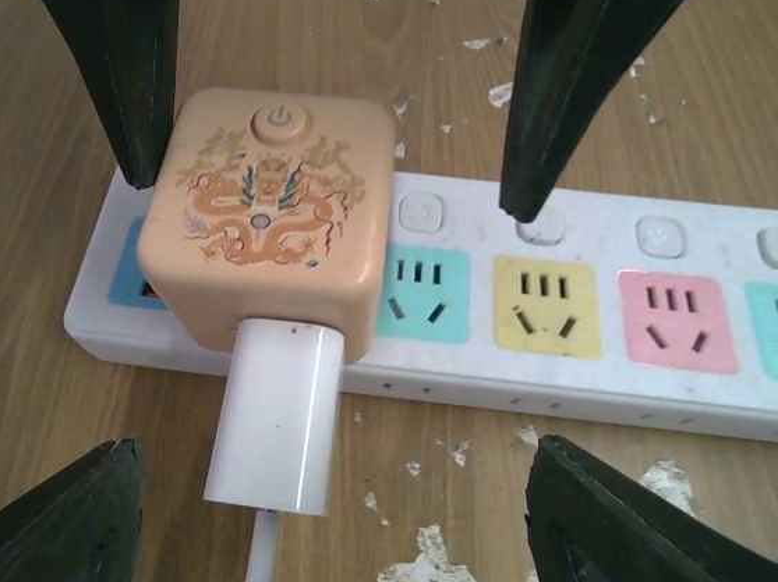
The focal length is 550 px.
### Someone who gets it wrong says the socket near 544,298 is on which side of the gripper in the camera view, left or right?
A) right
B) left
B

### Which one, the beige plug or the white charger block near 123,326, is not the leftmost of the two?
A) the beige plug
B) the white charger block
A

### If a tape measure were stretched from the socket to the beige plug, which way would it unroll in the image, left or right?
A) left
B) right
A

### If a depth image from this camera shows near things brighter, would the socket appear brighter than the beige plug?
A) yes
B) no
B

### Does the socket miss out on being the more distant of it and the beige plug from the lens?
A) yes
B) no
B

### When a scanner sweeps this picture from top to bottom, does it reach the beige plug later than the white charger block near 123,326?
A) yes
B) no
B

